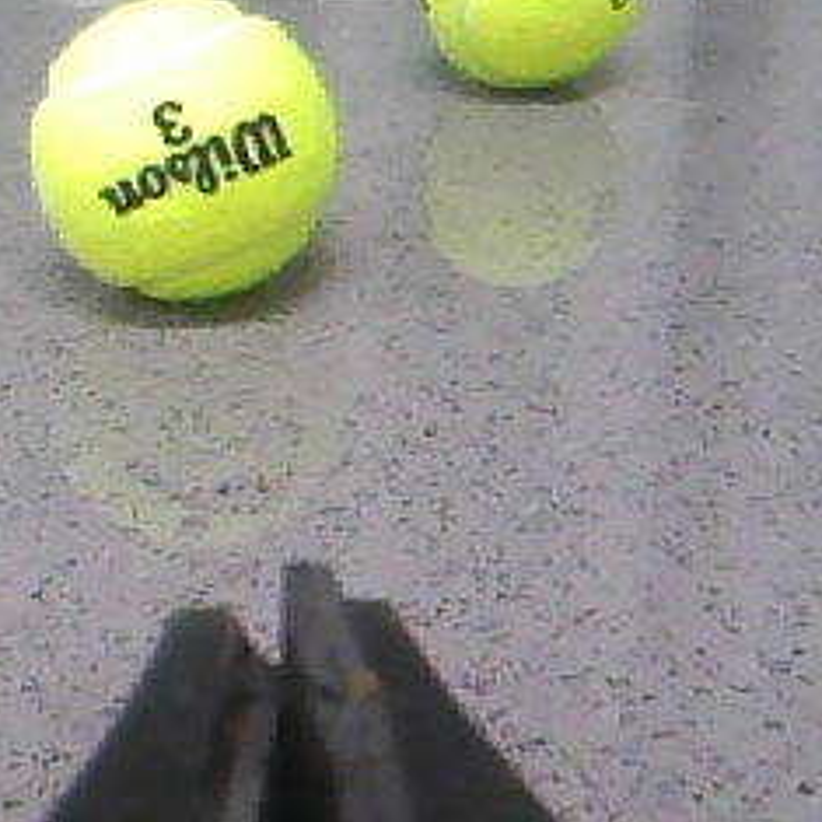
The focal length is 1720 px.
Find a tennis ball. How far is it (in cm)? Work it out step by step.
Pixel: (187, 124)
Opposite edges: (33, 146), (337, 146)
Span in the image = 337 - 33 = 304 px
True span ≈ 6.5 cm
Distance = focal length · true span / span in the image = 1720 · 6.5 / 304 = 36.8 cm
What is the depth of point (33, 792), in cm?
23.5
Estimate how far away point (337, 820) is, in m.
0.087
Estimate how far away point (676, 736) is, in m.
0.242
